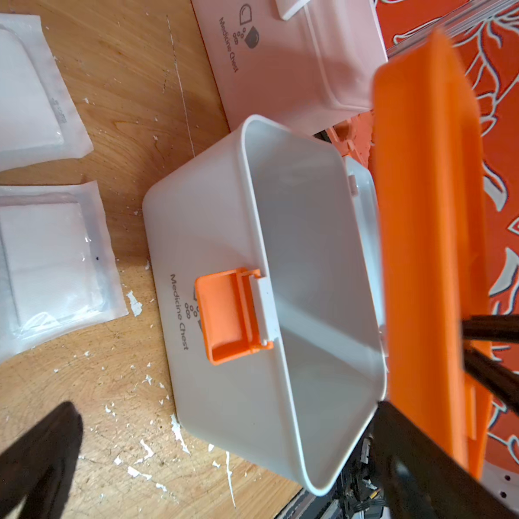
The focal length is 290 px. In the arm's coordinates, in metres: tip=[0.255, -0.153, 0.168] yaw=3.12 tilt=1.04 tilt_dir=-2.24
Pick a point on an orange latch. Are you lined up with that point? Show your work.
Orange latch: pixel (224, 289)
Going straight down, the gripper lands at: (68, 378)
Error right in the picture ≈ 0.039 m
Error up in the picture ≈ 0.048 m
Picture right, in the arm's axes = (cos(yaw), sin(yaw)) = (cos(3.12), sin(3.12)) = (-1.000, 0.022)
Picture up, in the arm's axes = (-sin(yaw), cos(yaw)) = (-0.022, -1.000)
Move = error right × picture right + error up × picture up = 0.039 × (-1.000, 0.022) + 0.048 × (-0.022, -1.000) = (-0.040, -0.047) m
Goal = tip + move = (0.255, -0.153) + (-0.040, -0.047) = (0.215, -0.200) m
Distance to move = √((-0.040)² + (-0.047)²) = 0.062 m
Lined up (within 0.02 m)? 0.062 ≥ 0.02, so no
